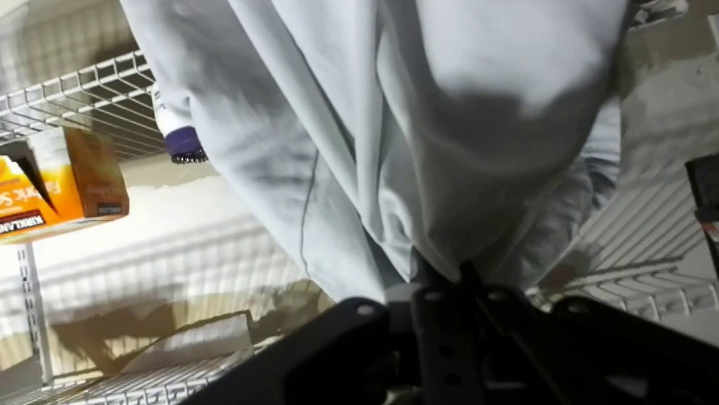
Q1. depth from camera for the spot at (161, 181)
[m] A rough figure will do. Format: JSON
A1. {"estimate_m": 0.86}

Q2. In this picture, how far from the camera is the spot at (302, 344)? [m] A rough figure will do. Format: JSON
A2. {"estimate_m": 0.11}

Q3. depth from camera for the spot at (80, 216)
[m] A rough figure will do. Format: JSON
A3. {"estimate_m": 0.65}

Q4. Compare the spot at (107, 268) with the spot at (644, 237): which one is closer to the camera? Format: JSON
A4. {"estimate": "spot at (644, 237)"}

